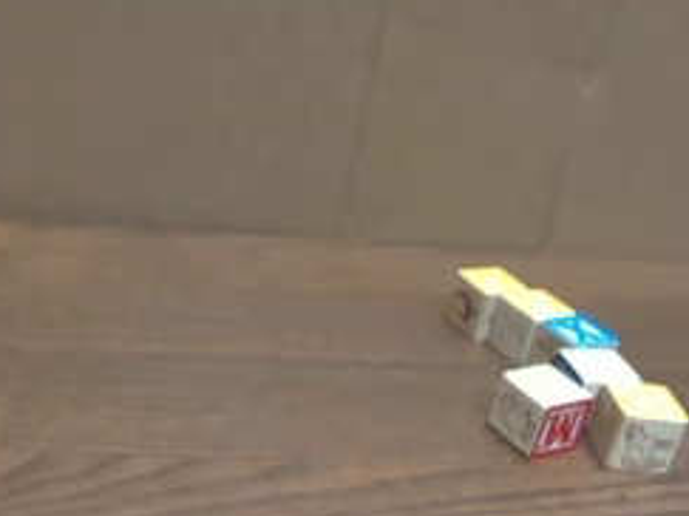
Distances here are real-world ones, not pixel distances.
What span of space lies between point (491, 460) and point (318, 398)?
0.284 ft

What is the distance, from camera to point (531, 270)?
0.645 m

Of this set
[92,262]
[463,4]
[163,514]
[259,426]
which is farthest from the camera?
[463,4]

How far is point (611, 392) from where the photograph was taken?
1.464ft

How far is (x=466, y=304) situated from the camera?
1.798ft

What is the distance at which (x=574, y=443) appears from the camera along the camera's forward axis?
1.479ft

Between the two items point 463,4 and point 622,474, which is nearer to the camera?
point 622,474

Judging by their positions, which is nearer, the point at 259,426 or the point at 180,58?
the point at 259,426

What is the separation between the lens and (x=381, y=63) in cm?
60.9

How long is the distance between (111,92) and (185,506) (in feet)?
1.018

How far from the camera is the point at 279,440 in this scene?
0.417m

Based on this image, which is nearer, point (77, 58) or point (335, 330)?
point (335, 330)

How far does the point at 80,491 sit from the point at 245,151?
1.008 feet

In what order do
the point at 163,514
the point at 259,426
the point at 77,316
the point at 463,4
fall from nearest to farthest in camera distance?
the point at 163,514 < the point at 259,426 < the point at 77,316 < the point at 463,4

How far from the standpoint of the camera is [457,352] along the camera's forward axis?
0.521 metres

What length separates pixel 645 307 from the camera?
24.33 inches

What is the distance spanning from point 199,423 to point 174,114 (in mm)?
248

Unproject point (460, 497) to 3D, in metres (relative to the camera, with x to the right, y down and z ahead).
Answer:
(0.049, 0.103, 0.401)

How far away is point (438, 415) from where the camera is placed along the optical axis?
458mm

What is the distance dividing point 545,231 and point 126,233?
0.971 ft

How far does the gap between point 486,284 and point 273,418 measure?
165 millimetres

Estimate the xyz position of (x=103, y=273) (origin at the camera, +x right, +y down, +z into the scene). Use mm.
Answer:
(-145, 9, 540)

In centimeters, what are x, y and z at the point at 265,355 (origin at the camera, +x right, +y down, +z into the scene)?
(-4.2, 5.2, 48.3)
